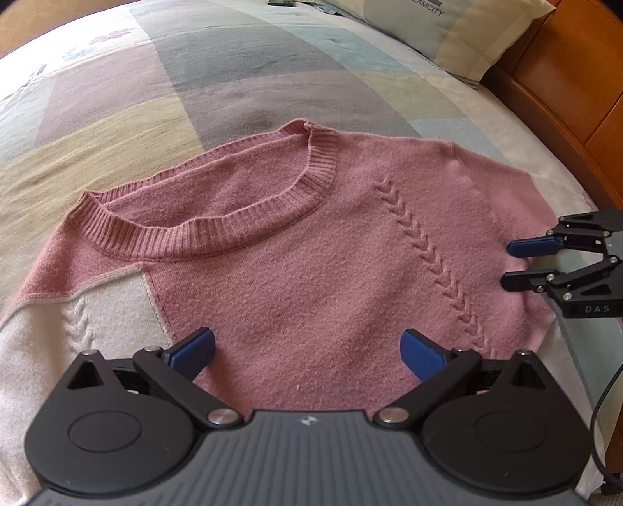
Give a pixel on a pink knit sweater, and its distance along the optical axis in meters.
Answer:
(312, 252), 0.186 meters

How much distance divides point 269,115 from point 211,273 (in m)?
0.17

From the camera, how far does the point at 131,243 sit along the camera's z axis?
162mm

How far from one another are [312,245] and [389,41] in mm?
633

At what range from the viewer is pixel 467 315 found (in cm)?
18.3

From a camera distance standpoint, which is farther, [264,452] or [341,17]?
[341,17]

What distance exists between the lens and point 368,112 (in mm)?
298

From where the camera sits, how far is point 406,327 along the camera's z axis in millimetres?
172

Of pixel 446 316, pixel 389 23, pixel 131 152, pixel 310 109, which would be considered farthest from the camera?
pixel 389 23

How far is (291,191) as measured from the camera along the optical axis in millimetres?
204

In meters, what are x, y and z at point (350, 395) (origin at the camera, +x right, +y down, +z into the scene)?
(0.022, 0.072, 0.144)

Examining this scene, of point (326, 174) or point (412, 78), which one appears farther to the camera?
point (412, 78)

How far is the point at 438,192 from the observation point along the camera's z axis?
0.24 meters

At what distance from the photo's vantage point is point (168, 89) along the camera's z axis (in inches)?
9.94

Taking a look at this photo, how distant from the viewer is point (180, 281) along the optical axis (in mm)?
159

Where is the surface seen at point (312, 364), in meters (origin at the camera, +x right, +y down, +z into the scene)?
(0.002, 0.054, 0.149)

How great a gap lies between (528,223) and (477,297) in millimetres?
161

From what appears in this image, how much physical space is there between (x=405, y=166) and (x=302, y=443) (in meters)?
0.25
